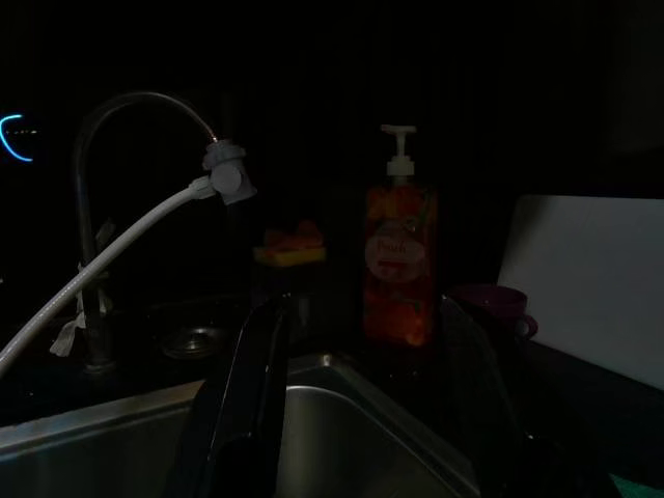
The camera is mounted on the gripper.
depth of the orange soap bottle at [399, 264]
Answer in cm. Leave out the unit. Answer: 51.6
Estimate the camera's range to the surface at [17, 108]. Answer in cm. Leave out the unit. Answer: 45.4
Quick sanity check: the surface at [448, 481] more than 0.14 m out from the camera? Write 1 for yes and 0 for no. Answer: 1
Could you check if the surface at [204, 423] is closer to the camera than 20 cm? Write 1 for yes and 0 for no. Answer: 1
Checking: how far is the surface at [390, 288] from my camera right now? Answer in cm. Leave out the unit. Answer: 52.6
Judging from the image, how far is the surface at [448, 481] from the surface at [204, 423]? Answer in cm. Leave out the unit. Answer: 34.9
